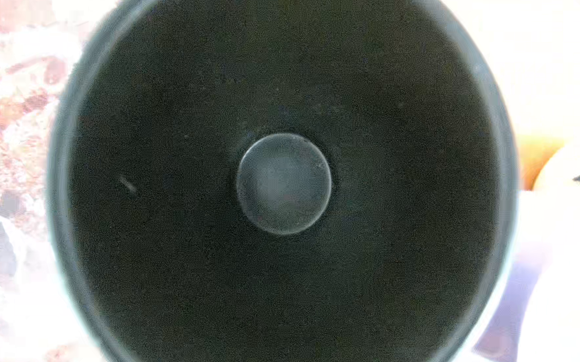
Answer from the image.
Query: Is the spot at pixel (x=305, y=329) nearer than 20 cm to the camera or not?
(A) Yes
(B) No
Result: (A)
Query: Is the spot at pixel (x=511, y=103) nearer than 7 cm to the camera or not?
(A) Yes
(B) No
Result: (B)
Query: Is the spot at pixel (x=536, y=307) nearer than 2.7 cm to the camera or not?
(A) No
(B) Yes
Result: (A)
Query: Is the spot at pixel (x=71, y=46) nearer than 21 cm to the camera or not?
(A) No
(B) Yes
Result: (B)
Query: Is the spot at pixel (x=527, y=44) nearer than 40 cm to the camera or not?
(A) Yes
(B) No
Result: (A)
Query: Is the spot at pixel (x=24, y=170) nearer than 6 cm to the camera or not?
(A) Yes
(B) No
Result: (B)
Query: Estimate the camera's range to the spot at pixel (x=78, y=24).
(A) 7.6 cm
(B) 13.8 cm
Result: (B)
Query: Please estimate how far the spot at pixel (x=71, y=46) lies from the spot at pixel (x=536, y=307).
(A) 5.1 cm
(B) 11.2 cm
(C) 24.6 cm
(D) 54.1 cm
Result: (C)
